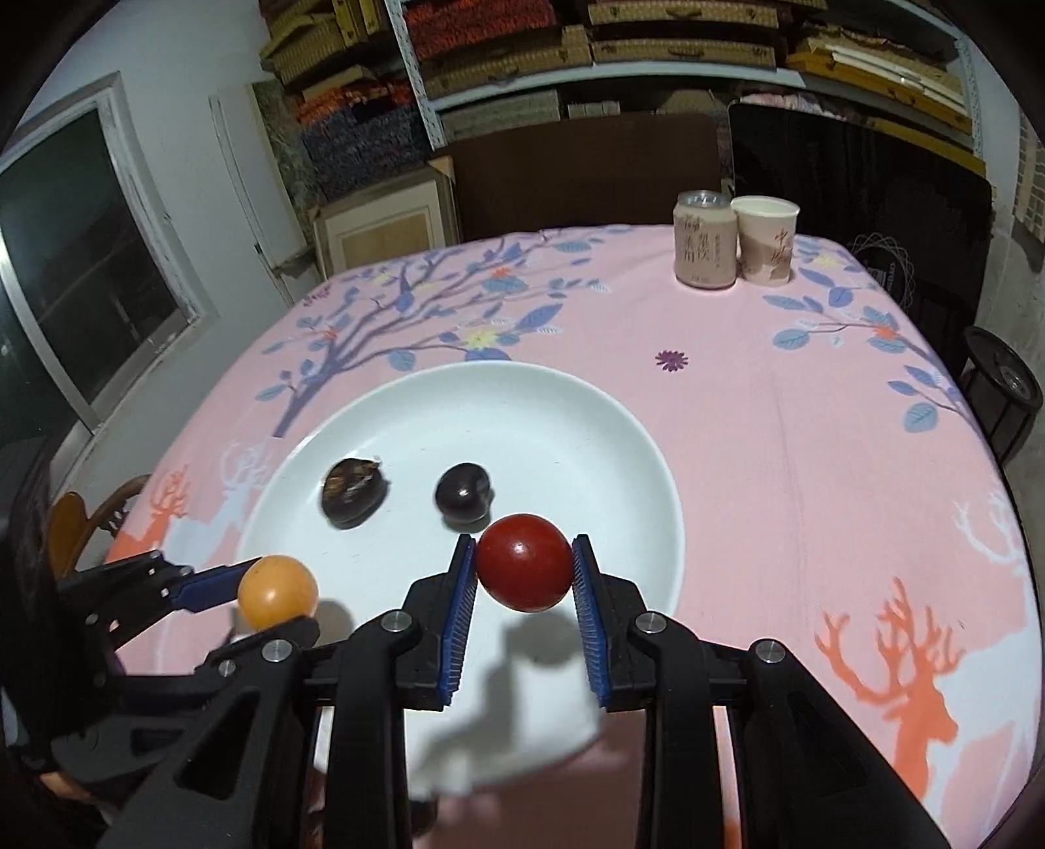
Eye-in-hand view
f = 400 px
Input: Sweeping upward from the bottom border of the picture, would the cup be reached after the smooth dark round fruit seen at (462, 490)?
Output: Yes.
Input: In which direction, rightward or leftward from the camera, would a sideways sweep of the red tomato seen at (524, 561) bring it into contact with the cup?
Output: Rightward.
Input: Suppose one were moved onto the camera's line of sight to the other, both keeping their distances. Which of the cup or the red tomato seen at (524, 561) would be blocked?
Output: The cup.
Input: To tow the cup farther from the smooth dark round fruit seen at (462, 490), which way should the robot drag it, right or left?
Output: Right.
Input: For which would a laser rangefinder at the camera measure a longer light flight time: the red tomato seen at (524, 561) or the cup?
Output: The cup.
